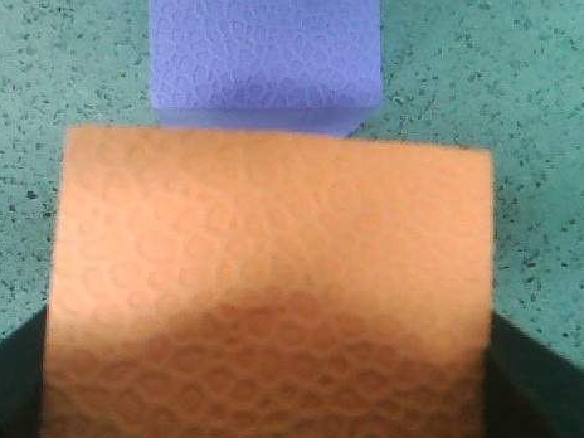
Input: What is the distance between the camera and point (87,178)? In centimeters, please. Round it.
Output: Close to 8 cm.
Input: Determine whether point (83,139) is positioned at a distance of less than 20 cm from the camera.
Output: yes
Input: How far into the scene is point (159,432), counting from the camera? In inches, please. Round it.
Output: Point (159,432) sits about 3 in away.
